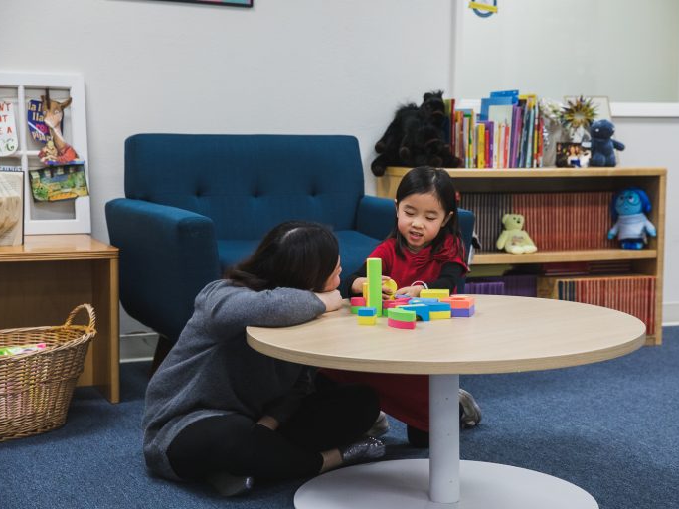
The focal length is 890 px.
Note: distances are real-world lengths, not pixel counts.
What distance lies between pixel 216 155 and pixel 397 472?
1.51m

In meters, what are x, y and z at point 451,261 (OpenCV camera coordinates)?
(0.29, 0.02, 2.27)

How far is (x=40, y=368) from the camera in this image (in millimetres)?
2378

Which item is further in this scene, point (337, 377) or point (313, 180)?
point (313, 180)

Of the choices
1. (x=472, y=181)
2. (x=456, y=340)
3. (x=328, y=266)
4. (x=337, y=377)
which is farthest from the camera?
(x=472, y=181)

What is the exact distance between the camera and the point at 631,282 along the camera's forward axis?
3.57 meters

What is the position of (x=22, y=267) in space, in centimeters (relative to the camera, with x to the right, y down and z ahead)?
(-102, 4, 289)

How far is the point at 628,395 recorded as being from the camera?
279cm

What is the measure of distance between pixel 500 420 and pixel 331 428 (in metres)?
0.67

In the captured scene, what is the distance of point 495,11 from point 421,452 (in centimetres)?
216

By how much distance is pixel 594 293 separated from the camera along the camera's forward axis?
11.6ft

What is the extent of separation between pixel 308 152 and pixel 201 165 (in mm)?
409

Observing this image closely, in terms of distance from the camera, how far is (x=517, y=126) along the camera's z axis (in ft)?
11.3

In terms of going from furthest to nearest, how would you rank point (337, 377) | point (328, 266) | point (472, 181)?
1. point (472, 181)
2. point (337, 377)
3. point (328, 266)

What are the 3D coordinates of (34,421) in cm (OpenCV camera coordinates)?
(-81, 44, 239)

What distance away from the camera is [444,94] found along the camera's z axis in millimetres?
3687

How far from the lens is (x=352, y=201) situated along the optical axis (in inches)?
131

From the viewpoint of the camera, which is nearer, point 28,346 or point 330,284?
point 330,284

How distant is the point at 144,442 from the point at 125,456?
0.72ft

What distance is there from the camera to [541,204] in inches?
141

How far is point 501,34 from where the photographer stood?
12.2ft

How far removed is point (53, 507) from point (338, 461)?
2.06 feet

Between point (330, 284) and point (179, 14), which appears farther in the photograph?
point (179, 14)
